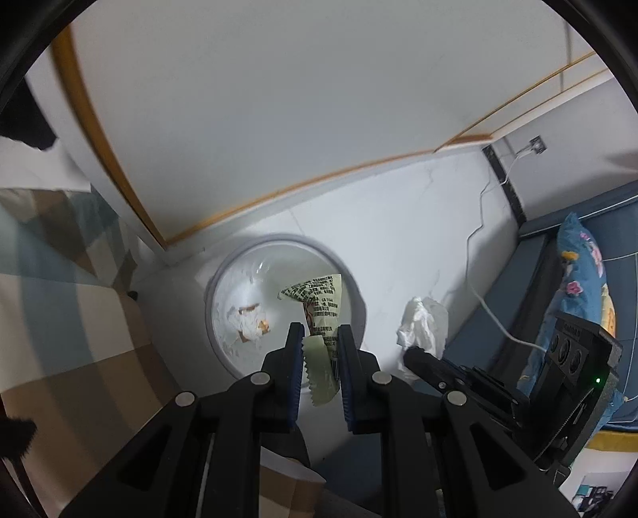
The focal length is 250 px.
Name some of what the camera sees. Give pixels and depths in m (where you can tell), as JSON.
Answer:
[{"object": "wall socket", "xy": [535, 144]}, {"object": "bin", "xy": [351, 279], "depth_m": 0.338}, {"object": "floral pillow", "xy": [586, 279]}, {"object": "wrapper", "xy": [319, 314], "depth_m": 0.119}, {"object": "floor", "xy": [406, 239], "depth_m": 0.665}, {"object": "white cable", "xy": [489, 311]}]

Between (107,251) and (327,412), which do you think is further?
(327,412)

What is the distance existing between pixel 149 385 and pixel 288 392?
0.591 feet

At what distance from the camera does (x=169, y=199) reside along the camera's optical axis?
9.54 inches

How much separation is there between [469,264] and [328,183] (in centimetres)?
59.9

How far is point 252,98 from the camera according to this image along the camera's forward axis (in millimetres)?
165

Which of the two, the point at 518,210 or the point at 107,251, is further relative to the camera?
the point at 518,210

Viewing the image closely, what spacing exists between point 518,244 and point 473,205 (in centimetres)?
41.1

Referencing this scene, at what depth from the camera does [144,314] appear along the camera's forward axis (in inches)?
15.57

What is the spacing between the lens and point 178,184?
0.227 m

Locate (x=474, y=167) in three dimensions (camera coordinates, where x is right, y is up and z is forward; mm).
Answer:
(763, 508, 943)

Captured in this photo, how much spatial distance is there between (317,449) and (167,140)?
2.036 feet

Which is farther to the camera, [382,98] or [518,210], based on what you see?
[518,210]

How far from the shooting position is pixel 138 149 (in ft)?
0.455

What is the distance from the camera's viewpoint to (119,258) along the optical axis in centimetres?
24.8

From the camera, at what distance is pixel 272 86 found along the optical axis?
16.1 cm

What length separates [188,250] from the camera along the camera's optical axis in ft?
1.362

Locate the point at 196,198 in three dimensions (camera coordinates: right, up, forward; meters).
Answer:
(-0.159, 0.096, 0.283)
